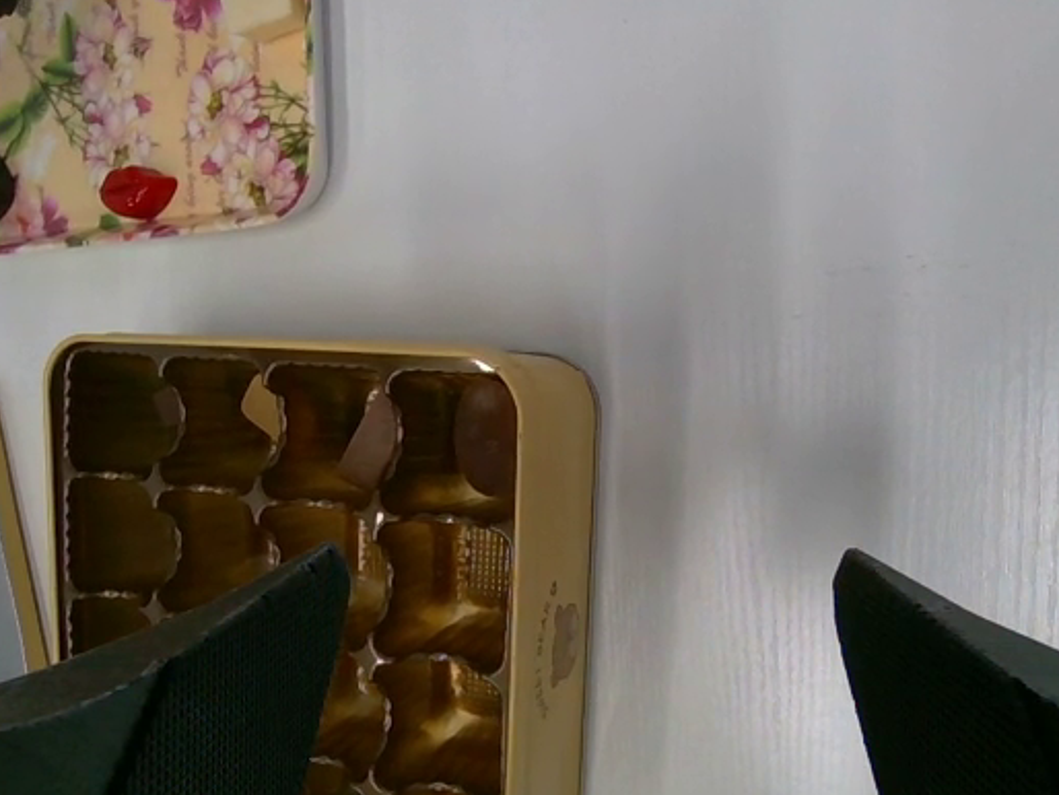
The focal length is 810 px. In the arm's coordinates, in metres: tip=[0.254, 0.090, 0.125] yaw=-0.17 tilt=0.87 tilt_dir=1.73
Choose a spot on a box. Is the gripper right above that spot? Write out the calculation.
Box: pixel (553, 596)
Going straight down, the gripper lands at: (721, 508)
Offset right in the image ≈ -0.042 m
Offset up in the image ≈ -0.025 m
Image right, in the arm's axes = (cos(yaw), sin(yaw)) = (cos(-0.17), sin(-0.17)) = (0.986, -0.169)
Image up, in the arm's axes = (-sin(yaw), cos(yaw)) = (0.169, 0.986)
Move = offset right × image right + offset up × image up = -0.042 × (0.986, -0.169) + (-0.025) × (0.169, 0.986) = (-0.046, -0.018) m
New position = tip + move = (0.254, 0.090) + (-0.046, -0.018) = (0.208, 0.072) m
Length of the move = √((-0.046)² + (-0.018)²) = 0.049 m
Lined up (within 0.02 m)? 0.049 ≥ 0.02, so no
